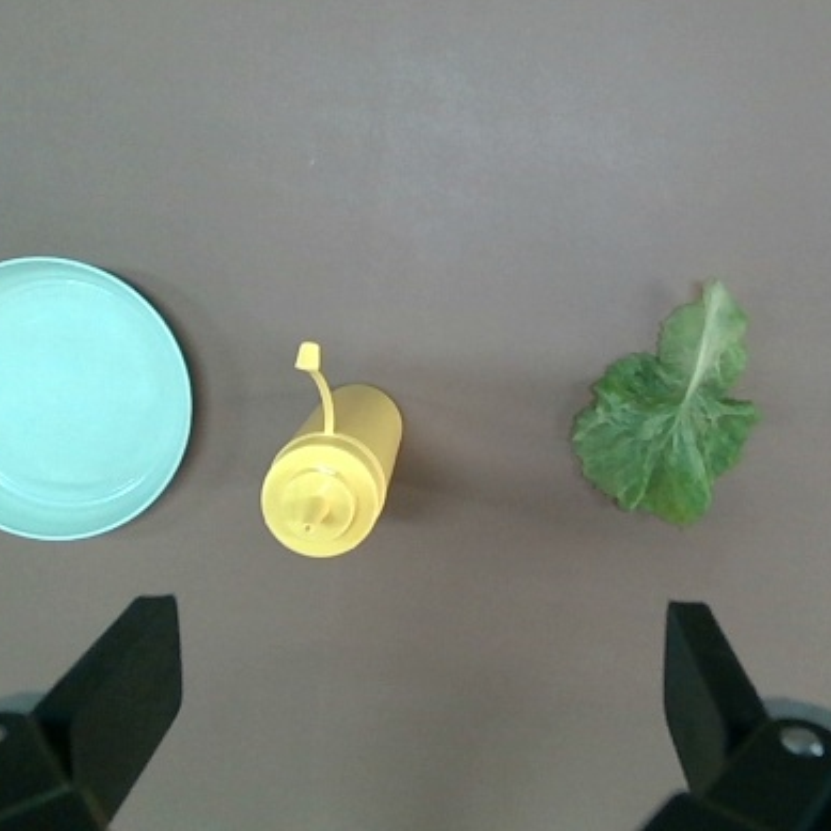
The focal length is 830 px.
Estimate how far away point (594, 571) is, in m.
0.602
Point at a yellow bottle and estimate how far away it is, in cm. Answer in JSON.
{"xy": [325, 479], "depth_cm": 41.8}
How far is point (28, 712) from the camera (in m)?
0.114
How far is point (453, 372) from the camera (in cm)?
58.6
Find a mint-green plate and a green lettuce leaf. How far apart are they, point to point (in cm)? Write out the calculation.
Mint-green plate: at (45, 372), depth ≈ 58.0 cm
Green lettuce leaf: at (663, 430), depth ≈ 57.4 cm
Offset in the image plane ≈ 43.5 cm
Depth offset = 58.0 − 57.4 = 0.6 cm
Distance = √(offset in the image plane² + depth offset²) = √(43.5² + 0.6²) = 43.5 cm
